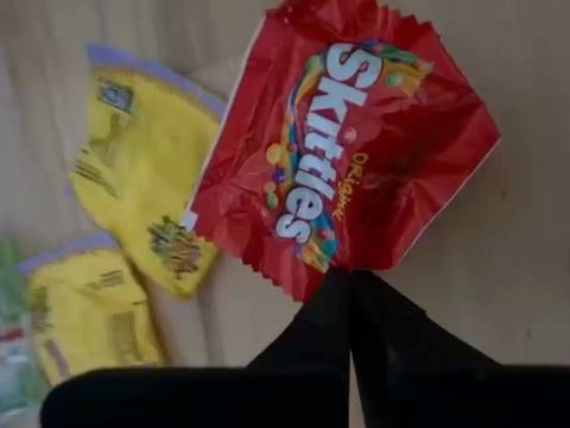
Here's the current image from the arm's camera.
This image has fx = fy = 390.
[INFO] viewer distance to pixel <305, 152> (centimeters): 10
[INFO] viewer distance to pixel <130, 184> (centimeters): 15
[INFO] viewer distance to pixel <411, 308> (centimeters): 8
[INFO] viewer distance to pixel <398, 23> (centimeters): 9
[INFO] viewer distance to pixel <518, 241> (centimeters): 10
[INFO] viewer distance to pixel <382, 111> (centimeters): 9
